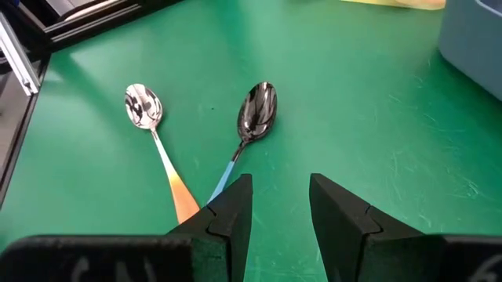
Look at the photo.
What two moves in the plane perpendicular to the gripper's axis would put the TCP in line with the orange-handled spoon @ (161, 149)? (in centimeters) 11 left; 5 down
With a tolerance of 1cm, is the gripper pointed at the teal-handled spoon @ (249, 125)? no
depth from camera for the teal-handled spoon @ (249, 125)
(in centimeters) 26
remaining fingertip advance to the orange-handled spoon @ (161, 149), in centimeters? 17
